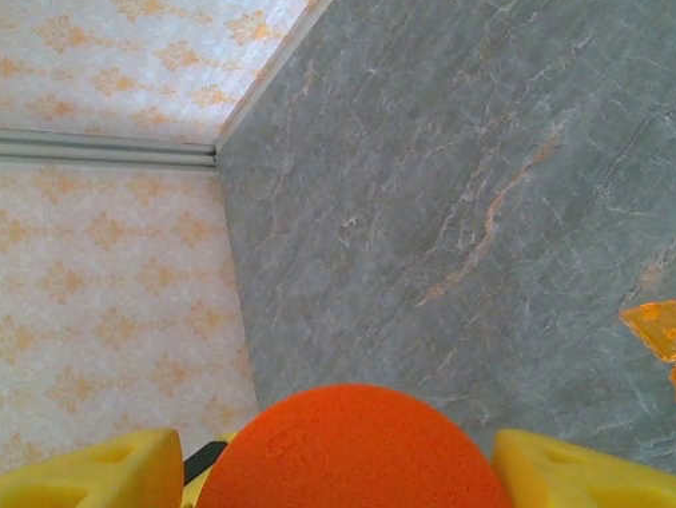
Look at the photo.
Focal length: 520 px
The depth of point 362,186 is 49 cm.
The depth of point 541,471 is 7 cm.
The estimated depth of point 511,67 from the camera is 35 cm.
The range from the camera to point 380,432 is 8 cm.
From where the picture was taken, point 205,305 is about 79 cm away.
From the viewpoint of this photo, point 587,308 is 31 cm away.
